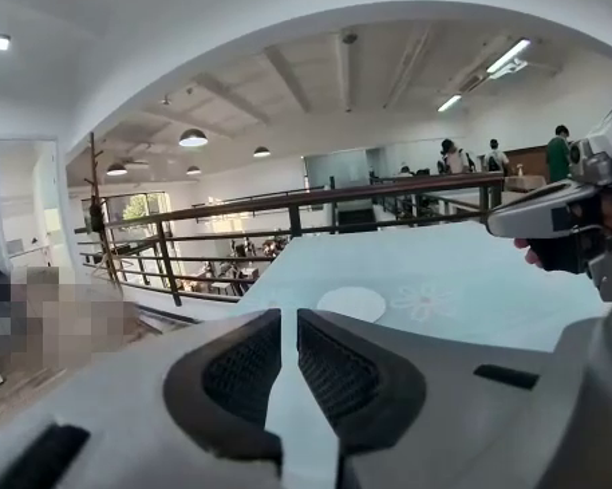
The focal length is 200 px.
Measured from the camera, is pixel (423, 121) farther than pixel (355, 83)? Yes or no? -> yes
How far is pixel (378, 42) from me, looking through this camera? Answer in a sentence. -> Seen from the camera, pixel (378, 42) lies at a depth of 2.50 metres.
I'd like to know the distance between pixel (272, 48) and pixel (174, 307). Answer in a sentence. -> The distance separating pixel (272, 48) and pixel (174, 307) is roughly 4.26 metres.
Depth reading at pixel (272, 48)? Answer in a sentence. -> From the lens, pixel (272, 48) is about 2.59 metres away.
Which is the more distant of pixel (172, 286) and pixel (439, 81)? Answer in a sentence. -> Comparing how far pixel (172, 286) and pixel (439, 81) are from the camera, the farther is pixel (439, 81).
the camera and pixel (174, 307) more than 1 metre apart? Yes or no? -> yes
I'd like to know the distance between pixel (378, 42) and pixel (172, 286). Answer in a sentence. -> The 3D distance between pixel (378, 42) and pixel (172, 286) comes to 4.86 metres.
